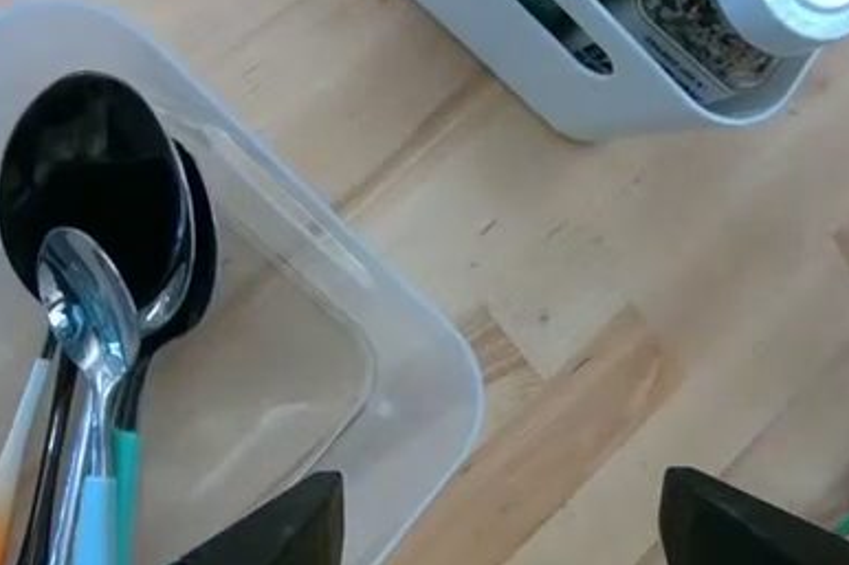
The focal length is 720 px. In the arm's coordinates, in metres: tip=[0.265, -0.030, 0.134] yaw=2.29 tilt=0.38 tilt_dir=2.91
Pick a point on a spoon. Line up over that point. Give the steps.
Spoon: pixel (91, 311)
Going straight down, the gripper lands at: (342, 376)
Gap right in the image ~ -0.073 m
Gap up in the image ~ 0.026 m
Image right, in the arm's axes = (cos(yaw), sin(yaw)) = (cos(2.29), sin(2.29)) = (-0.659, 0.752)
Image up, in the arm's axes = (-sin(yaw), cos(yaw)) = (-0.752, -0.659)
Move = gap right * image right + gap up * image up = -0.073 * (-0.659, 0.752) + 0.026 * (-0.752, -0.659) = (0.029, -0.072) m
New position = tip + move = (0.265, -0.030) + (0.029, -0.072) = (0.294, -0.102) m
Distance to move = sqrt(0.029**2 + (-0.072)**2) = 0.078 m
Lined up before moving (within 0.02 m)? 0.078 >= 0.02, so no
